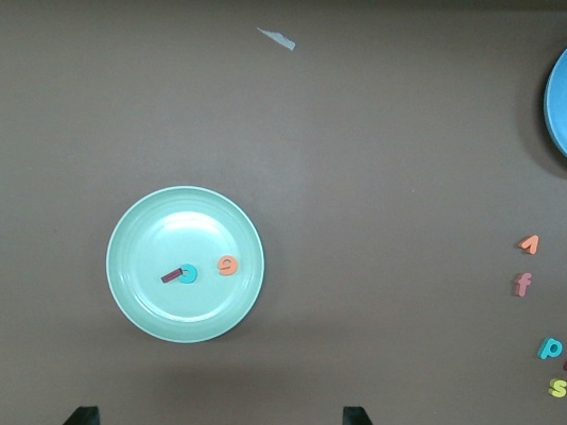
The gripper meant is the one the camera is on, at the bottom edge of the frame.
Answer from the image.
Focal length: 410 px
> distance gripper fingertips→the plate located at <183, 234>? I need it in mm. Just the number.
393
